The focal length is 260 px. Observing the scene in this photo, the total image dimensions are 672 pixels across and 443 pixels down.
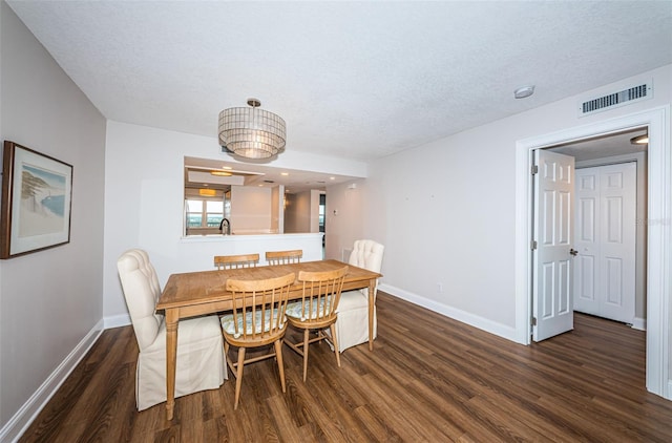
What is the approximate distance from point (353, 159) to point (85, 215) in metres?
3.94

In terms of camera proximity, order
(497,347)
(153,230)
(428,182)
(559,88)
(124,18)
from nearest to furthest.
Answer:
1. (124,18)
2. (559,88)
3. (497,347)
4. (153,230)
5. (428,182)

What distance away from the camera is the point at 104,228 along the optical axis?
3.05m

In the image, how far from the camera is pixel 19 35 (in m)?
1.56

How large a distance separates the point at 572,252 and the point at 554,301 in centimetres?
69

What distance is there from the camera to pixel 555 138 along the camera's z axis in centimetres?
254

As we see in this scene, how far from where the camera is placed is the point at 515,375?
224 cm

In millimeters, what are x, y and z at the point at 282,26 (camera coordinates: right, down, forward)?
(-326, -1197, 1571)

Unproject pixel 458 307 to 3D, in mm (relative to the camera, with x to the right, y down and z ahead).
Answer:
(1650, 1154, 3449)

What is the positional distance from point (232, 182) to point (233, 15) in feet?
18.5

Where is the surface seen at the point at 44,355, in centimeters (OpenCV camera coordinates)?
(-213, 98, 187)

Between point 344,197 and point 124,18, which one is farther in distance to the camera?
point 344,197

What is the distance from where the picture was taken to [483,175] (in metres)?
3.18

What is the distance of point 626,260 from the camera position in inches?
135

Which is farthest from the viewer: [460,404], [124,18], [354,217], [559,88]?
[354,217]

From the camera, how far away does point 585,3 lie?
142cm

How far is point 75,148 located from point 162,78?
3.43 feet

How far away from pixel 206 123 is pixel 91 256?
1932mm

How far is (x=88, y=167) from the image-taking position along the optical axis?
8.53 ft

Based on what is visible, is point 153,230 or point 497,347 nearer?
point 497,347

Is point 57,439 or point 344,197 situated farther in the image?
point 344,197

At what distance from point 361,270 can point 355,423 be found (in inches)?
58.1

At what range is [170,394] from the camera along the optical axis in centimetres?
177
